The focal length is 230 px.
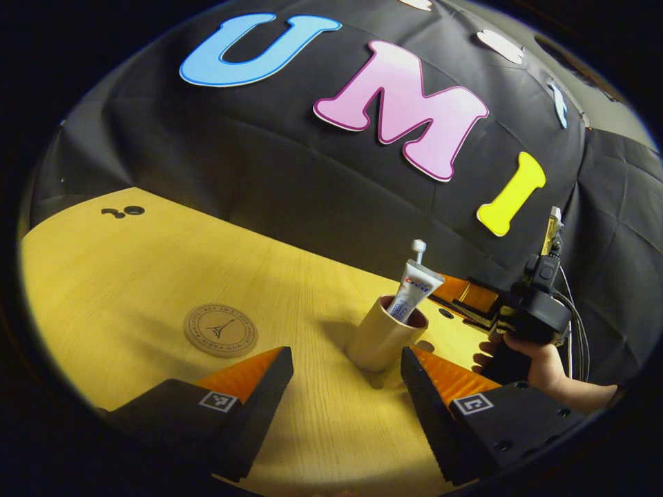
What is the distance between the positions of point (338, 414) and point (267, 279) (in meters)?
0.25

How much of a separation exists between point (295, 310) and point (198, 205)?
0.37 metres

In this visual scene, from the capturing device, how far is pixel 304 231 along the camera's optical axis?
19.85 inches

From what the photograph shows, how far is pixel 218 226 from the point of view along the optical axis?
0.44 meters

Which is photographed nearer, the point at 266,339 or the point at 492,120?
the point at 266,339

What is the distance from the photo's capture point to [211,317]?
22.2 centimetres

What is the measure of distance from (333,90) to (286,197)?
0.28 metres

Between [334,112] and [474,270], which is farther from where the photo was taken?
[474,270]

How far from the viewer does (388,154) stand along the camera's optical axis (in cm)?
41.5

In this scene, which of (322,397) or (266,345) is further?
(266,345)

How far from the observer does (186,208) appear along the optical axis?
1.454 ft

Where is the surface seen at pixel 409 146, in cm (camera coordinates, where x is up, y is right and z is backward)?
(25.0, 16.2, -40.5)

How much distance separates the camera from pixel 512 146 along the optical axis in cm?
39.7

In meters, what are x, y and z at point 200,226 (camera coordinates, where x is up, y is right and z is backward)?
(0.055, -0.278, -0.407)

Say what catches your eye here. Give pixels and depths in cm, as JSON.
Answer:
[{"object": "round coaster", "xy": [220, 329], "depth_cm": 21.2}, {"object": "white toothpaste", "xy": [412, 295], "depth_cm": 23.2}, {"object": "beige cup", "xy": [382, 340], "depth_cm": 23.0}]

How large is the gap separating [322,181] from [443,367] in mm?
422

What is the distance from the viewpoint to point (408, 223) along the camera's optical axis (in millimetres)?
500

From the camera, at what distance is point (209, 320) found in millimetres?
216
